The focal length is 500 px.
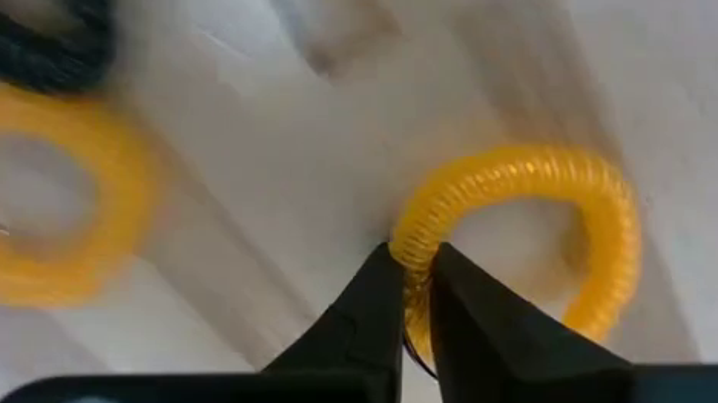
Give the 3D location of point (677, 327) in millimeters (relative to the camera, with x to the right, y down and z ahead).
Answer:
(78, 31, 119)

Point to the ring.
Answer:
[421, 252]

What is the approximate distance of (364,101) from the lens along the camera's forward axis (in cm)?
9.8

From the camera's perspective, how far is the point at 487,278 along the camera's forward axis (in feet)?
0.28

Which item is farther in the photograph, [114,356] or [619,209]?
[114,356]

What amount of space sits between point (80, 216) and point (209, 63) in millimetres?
49

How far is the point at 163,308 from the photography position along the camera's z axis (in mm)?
126

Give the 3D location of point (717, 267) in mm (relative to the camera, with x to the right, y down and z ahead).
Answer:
(82, 15, 111)

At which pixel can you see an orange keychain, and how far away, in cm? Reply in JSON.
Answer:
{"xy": [608, 242], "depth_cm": 10.5}

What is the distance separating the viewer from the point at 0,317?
0.13 metres

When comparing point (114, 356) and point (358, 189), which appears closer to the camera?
point (358, 189)

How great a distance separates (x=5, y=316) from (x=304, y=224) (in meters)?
0.08

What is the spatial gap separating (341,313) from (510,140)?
51 millimetres

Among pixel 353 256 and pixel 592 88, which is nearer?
pixel 592 88

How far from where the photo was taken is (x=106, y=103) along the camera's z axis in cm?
10.2

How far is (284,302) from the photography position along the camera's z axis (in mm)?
123

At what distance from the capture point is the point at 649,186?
10.3 cm

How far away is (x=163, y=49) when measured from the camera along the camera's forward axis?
0.314 feet

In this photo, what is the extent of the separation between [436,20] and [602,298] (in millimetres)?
70
